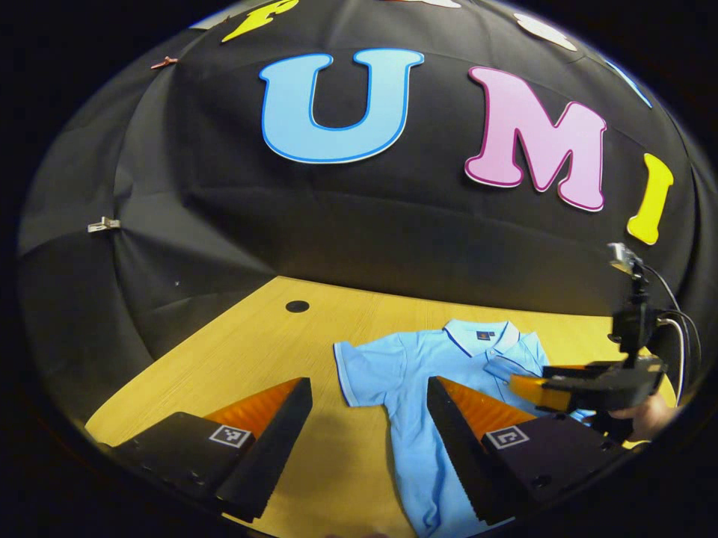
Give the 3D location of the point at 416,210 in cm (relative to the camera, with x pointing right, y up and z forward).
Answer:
(10.4, 12.2, 42.3)

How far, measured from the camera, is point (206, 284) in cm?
56.3

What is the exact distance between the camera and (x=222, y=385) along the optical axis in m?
0.274

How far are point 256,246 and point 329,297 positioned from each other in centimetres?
22.8

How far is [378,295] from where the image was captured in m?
0.561

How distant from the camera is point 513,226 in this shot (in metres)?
0.391

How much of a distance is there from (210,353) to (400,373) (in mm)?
319

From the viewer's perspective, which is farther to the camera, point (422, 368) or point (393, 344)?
point (393, 344)

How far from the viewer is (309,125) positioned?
1.188ft

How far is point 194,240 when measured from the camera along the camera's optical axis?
50.5 cm

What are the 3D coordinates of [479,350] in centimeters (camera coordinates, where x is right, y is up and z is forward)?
(21.7, -16.9, 37.8)

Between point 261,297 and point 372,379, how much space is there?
342mm

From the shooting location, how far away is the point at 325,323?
0.442m

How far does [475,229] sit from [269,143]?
441 millimetres

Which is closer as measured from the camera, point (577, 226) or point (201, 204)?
point (577, 226)

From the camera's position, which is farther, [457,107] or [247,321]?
[247,321]

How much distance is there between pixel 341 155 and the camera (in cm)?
38.1

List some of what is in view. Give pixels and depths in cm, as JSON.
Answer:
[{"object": "shirt", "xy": [417, 373], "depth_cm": 32.9}]
